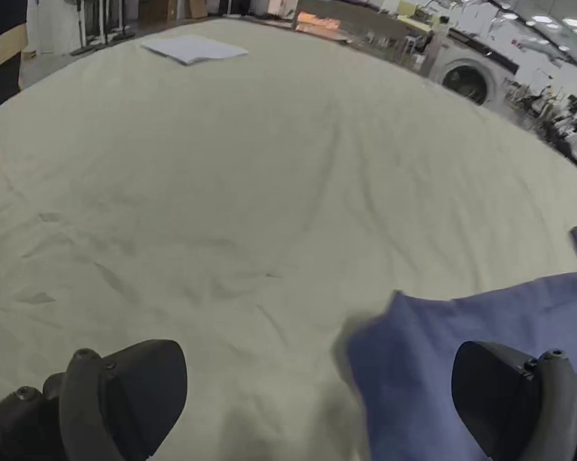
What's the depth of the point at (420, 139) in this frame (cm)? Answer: 34.5 centimeters
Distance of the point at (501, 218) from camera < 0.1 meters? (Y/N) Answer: N
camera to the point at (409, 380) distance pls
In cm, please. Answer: 12.7 centimeters
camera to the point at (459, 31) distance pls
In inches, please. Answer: 43.9 inches
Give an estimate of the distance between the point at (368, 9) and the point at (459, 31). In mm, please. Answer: 641 millimeters
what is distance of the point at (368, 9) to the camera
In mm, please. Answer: 1148 millimeters
